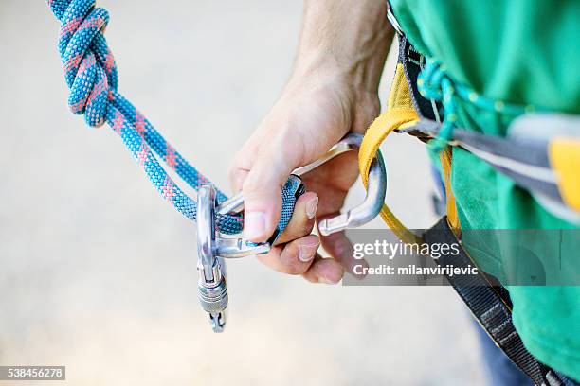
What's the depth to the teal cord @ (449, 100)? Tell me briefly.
53.2 cm from the camera.
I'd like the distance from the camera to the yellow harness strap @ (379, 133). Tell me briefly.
Roughly 59.5 cm.
